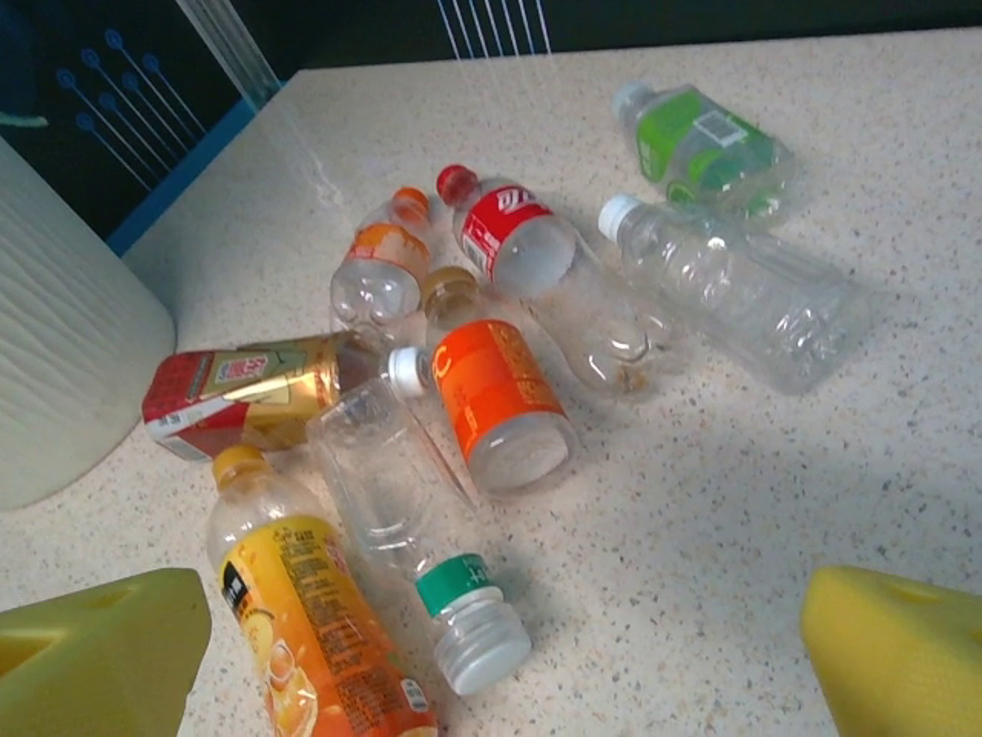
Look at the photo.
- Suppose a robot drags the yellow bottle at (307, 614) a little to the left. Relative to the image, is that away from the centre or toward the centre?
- Away from the centre
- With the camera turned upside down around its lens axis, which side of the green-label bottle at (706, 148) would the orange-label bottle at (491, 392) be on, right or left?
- Right
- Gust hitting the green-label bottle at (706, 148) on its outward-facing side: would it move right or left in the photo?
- Left
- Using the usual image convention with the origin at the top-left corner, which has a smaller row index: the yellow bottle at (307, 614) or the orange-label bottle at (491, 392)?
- The orange-label bottle
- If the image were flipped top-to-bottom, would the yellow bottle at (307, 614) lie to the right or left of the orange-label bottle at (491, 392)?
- Left
